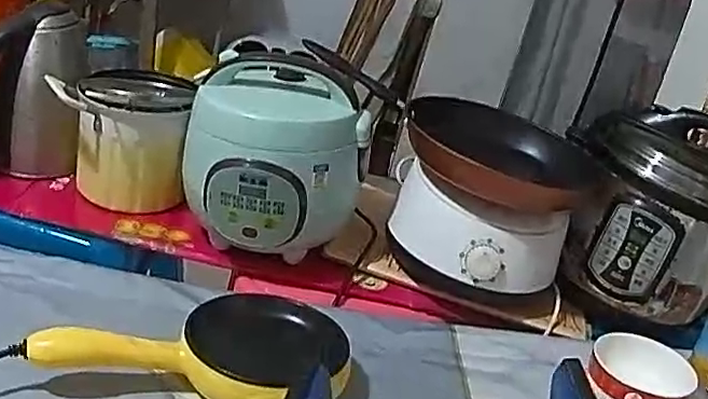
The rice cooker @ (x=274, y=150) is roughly 20 cm across.
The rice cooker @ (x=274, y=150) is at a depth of 68 cm.
